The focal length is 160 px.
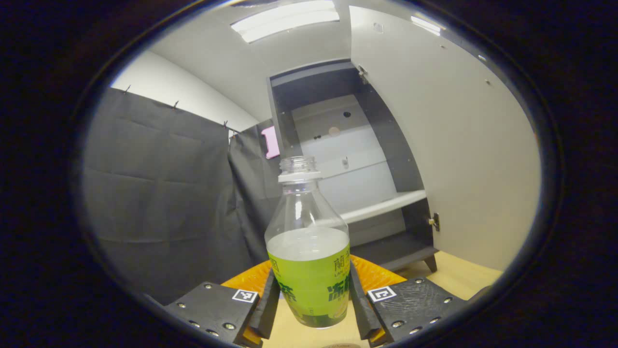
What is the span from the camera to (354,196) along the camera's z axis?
36.5 centimetres

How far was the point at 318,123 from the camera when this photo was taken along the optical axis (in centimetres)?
42.1

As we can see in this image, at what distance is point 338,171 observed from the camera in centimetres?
38.4

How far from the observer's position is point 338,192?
1.233ft

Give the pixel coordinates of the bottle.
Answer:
(308, 251)

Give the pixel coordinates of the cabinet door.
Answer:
(458,145)

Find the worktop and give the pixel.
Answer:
(463,278)

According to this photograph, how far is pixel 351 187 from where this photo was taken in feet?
1.215

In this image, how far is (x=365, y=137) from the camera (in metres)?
0.390

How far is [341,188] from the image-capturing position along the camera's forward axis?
376 mm
